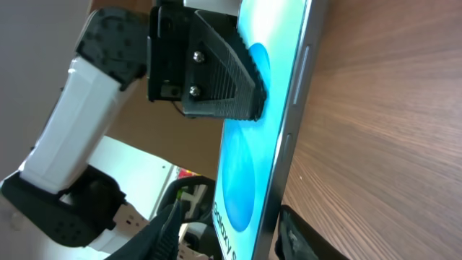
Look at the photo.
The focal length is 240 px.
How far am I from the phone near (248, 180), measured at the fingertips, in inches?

1.0 in

